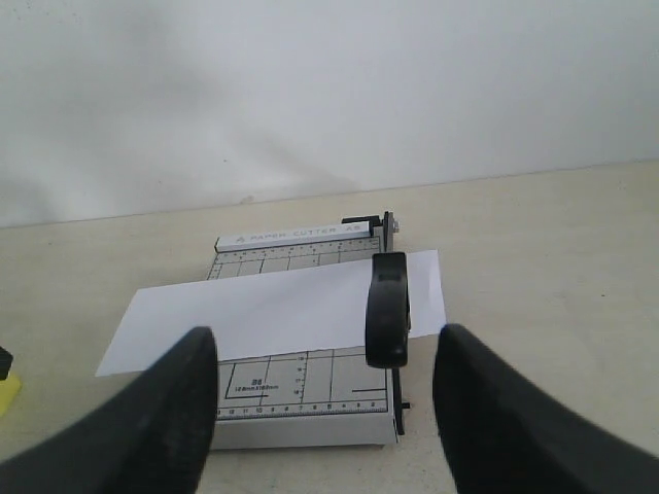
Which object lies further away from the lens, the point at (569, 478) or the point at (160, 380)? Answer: the point at (160, 380)
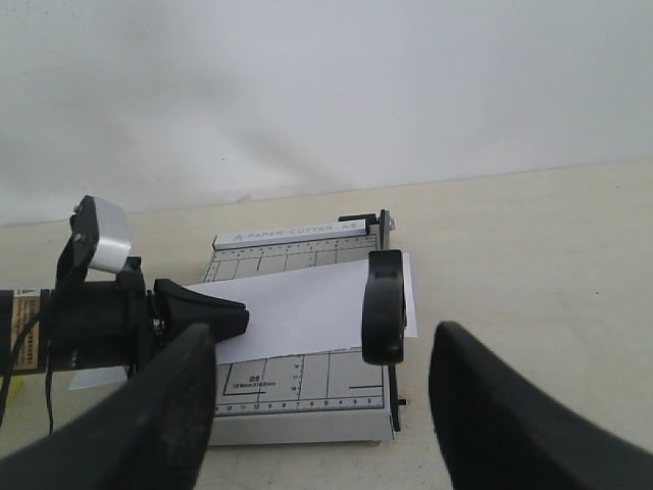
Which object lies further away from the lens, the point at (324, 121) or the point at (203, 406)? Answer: the point at (324, 121)
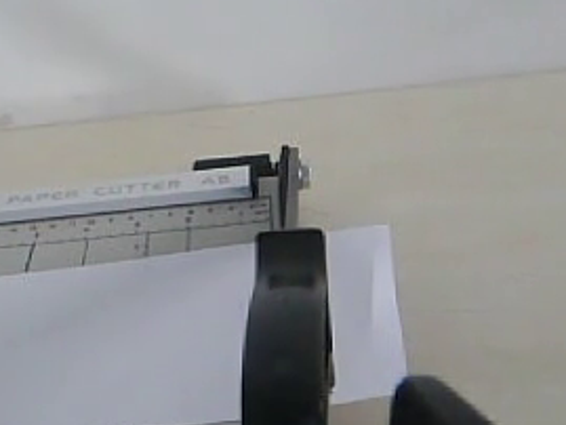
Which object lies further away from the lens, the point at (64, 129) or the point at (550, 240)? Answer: the point at (64, 129)
